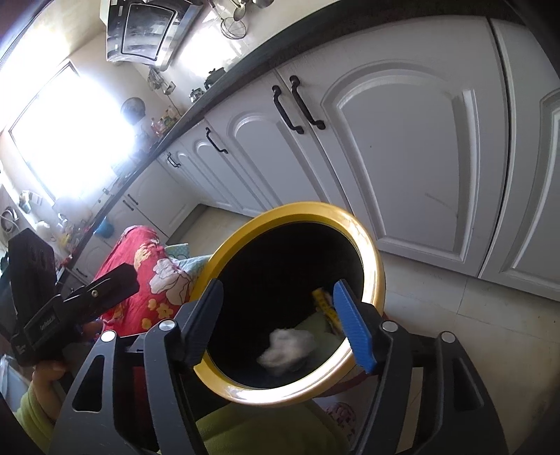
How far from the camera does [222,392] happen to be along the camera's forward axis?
6.55 inches

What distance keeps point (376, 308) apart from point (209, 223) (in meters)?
1.60

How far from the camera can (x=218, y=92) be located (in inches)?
18.11

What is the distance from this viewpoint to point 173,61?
1.18 metres

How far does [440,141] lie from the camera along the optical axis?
252mm

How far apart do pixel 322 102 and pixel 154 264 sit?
426 mm

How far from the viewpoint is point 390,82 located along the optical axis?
233 mm

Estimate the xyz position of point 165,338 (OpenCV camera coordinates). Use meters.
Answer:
(-0.041, 0.040, 0.063)

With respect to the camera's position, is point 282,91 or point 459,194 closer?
point 459,194

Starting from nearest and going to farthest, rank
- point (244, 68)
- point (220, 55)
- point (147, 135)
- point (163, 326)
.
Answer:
point (163, 326) → point (244, 68) → point (220, 55) → point (147, 135)

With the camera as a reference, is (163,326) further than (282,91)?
No

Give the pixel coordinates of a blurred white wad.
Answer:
[287, 347]

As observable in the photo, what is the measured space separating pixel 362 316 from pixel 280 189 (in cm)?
69.2

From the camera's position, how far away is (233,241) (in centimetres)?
35.3

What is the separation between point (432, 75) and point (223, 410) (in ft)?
1.71

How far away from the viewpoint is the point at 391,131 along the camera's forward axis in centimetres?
30.9

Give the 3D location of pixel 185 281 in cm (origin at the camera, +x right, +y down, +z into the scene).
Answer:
(-13.8, 7.7, 29.3)

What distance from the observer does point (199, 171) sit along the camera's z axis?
1.15 meters
